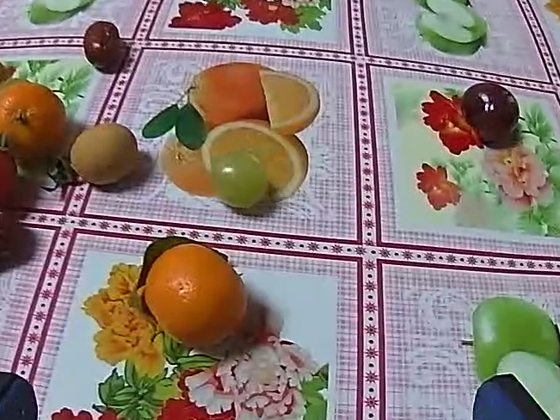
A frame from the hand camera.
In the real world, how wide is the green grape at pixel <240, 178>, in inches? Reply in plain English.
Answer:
The green grape at pixel <240, 178> is roughly 0.8 inches across.
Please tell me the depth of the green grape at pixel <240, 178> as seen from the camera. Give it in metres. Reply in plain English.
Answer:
In camera coordinates, the green grape at pixel <240, 178> has a depth of 0.206 metres.
